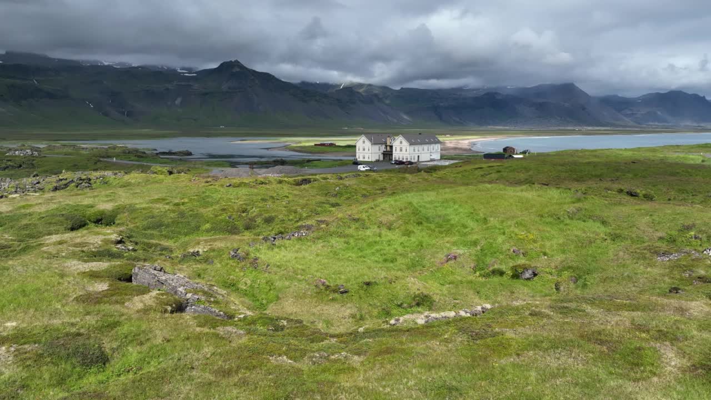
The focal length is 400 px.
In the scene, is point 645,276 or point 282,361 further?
point 645,276

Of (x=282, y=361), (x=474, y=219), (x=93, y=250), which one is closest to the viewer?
(x=282, y=361)

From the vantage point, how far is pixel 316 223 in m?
58.6

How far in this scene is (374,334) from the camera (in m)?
28.2

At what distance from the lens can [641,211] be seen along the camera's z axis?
184 feet

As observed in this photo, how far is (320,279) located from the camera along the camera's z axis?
4109cm

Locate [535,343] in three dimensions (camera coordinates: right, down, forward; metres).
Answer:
(10.72, 8.53, 23.95)

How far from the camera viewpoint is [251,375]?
21078 millimetres

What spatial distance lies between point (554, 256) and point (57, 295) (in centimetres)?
4730

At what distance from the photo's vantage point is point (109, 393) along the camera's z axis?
63.6ft

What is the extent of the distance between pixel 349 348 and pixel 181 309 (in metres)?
15.1

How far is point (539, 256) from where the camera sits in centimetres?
4569

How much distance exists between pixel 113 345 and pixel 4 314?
9.12m

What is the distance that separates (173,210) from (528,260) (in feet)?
187

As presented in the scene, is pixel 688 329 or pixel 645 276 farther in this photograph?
pixel 645 276

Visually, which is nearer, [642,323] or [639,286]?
[642,323]

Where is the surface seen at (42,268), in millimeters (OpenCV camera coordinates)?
(-28640, 6277, 36750)

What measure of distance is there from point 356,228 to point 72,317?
35049 millimetres

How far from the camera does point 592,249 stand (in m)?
45.9

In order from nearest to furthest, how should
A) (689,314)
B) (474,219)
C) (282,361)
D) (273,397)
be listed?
1. (273,397)
2. (282,361)
3. (689,314)
4. (474,219)

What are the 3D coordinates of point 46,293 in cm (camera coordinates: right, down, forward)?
(-2343, 711, 3050)

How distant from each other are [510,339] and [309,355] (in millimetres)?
12307

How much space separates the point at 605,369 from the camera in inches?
806
